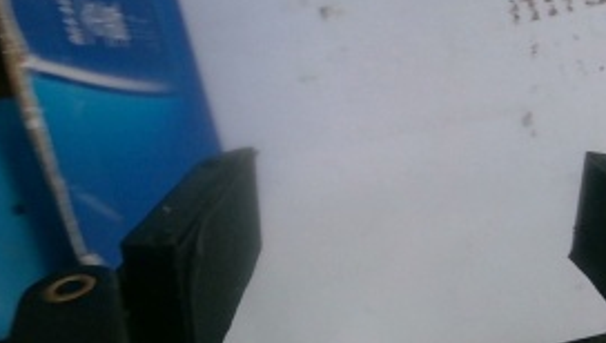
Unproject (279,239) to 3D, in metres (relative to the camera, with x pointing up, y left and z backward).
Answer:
(-0.044, 0.014, -0.327)

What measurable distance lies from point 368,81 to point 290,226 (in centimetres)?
10.7

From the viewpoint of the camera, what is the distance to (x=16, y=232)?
16.6 centimetres

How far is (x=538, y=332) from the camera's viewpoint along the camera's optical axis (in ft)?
1.063

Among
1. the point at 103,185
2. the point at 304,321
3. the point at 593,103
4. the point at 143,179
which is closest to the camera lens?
the point at 103,185

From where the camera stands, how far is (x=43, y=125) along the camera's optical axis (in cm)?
15.3

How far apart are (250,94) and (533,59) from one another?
179 mm

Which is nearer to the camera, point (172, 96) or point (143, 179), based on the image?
point (143, 179)

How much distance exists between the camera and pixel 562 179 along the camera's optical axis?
11.75 inches

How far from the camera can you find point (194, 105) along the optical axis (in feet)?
0.935

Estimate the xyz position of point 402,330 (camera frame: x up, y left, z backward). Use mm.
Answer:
(-110, -69, -334)

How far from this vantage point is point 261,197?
0.322 metres

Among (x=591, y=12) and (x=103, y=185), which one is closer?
(x=103, y=185)

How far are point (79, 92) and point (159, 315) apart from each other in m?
0.123

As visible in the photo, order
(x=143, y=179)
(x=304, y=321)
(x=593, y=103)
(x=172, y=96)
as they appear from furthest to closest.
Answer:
1. (x=304, y=321)
2. (x=593, y=103)
3. (x=172, y=96)
4. (x=143, y=179)

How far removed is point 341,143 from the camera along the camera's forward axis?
0.308m

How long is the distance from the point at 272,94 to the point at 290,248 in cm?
10.2

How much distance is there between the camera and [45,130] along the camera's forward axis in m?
0.153

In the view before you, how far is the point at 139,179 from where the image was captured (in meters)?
0.203

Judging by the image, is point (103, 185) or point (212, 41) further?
point (212, 41)

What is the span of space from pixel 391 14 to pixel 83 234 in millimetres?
210

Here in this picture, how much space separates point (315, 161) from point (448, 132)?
88 mm

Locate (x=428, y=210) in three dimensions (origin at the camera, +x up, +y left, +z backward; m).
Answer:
(-0.026, -0.083, -0.313)
